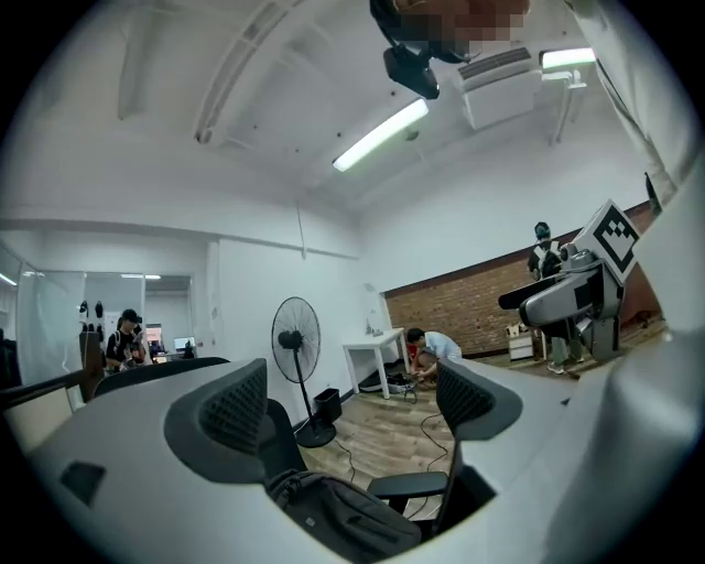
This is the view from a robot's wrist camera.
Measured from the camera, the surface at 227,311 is 50.7 in away.
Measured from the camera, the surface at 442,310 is 98.9 in away.
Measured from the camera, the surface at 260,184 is 71.7 in away.
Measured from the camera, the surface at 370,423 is 55.1 in away.
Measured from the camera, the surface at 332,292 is 92.8 in away.
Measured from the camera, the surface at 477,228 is 81.9 in away.
